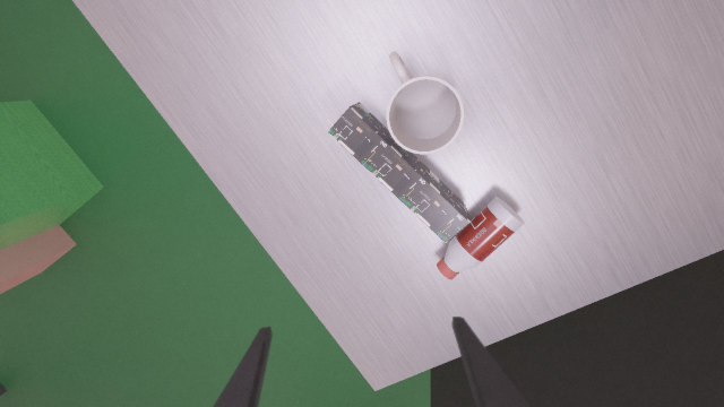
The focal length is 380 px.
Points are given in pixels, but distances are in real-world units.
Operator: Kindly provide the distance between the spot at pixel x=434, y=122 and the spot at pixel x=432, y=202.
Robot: 11cm
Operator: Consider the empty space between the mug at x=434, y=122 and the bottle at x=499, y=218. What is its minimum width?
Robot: 10cm
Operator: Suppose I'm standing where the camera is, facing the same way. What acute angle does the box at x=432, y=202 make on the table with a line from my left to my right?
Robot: 42 degrees
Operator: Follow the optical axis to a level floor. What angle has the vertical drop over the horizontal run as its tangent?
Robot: 68 degrees
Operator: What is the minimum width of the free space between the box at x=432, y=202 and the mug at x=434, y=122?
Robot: 1cm
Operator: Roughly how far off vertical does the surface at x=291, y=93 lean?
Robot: 90 degrees
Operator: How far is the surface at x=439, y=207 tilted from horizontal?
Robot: 0 degrees
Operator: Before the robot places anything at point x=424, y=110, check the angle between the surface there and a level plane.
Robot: 0 degrees
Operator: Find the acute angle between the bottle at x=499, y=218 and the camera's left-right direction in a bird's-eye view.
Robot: 52 degrees
